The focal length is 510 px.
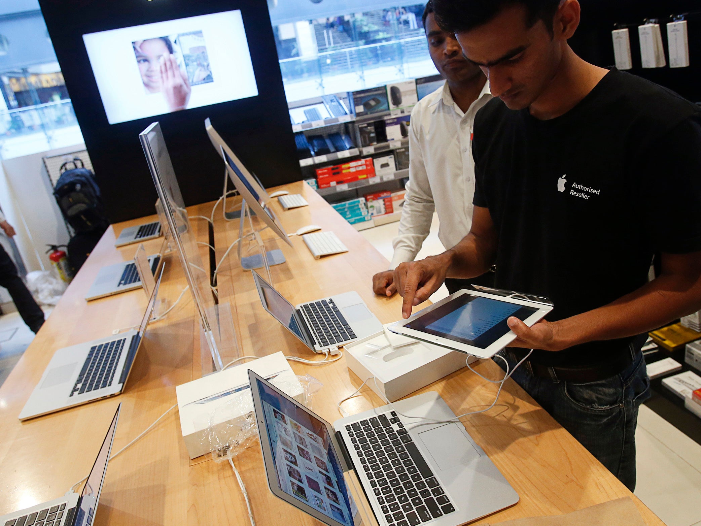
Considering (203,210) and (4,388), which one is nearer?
(4,388)

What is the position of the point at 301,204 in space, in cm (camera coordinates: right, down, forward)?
(-31, -38, 326)

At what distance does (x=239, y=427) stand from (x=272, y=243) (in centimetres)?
153

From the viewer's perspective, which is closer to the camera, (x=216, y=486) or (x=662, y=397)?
(x=216, y=486)

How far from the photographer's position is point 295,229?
2.83m

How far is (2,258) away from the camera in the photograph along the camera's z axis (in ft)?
14.4

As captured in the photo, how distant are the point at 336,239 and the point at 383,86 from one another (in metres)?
3.12

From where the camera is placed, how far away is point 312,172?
5241mm

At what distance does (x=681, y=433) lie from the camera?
2.34m

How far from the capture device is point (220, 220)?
10.8 ft

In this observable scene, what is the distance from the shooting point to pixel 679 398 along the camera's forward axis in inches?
94.4

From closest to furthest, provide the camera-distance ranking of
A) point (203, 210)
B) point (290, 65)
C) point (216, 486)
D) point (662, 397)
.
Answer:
point (216, 486)
point (662, 397)
point (203, 210)
point (290, 65)

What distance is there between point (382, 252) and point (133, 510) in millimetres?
3653

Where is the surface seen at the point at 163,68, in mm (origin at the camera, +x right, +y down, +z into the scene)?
(-1257, -1309, 3418)

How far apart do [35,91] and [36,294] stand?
2175mm

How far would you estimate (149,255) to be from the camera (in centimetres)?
276

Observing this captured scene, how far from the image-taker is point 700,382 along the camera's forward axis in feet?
7.83

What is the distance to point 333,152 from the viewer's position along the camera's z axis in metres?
5.12

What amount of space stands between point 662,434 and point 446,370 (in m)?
1.65

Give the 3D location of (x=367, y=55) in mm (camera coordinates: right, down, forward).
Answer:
(218, -2574, 6244)

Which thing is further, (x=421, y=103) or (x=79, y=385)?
(x=421, y=103)

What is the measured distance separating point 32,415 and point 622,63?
3000 millimetres

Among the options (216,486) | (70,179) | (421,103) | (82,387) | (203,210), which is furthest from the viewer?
(70,179)
